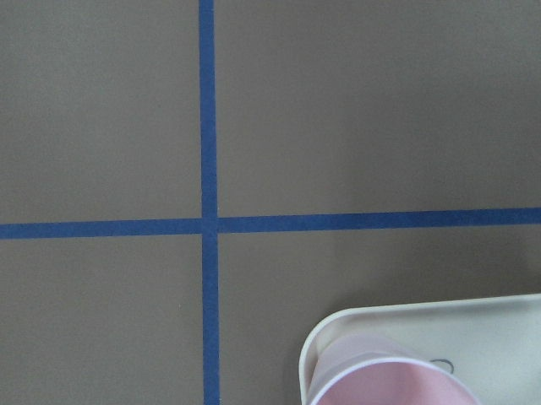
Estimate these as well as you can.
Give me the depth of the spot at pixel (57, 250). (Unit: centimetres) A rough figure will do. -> 25 centimetres
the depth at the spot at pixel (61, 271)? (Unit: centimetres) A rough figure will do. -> 25 centimetres
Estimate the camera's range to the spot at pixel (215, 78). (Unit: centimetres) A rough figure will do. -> 25 centimetres
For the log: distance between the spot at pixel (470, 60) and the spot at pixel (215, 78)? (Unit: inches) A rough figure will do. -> 6 inches
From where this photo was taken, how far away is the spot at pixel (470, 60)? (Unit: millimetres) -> 243 millimetres
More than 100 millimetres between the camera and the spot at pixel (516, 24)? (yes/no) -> yes
